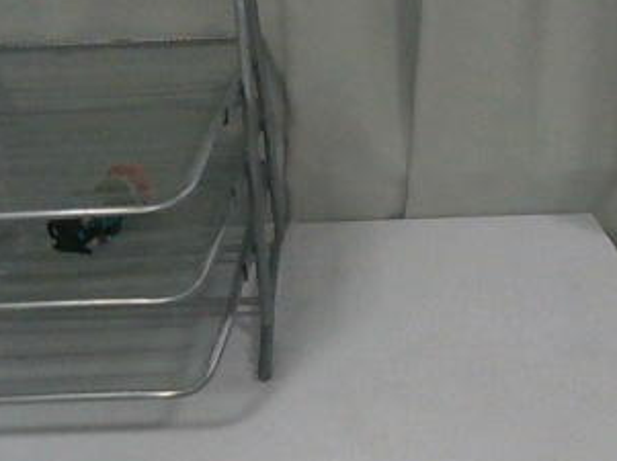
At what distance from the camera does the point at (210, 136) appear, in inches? 20
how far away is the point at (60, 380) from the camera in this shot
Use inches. 24
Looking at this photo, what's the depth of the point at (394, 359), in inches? 24
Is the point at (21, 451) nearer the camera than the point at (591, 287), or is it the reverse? point at (21, 451)
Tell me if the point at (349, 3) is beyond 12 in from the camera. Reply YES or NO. YES
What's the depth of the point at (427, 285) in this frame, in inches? 27
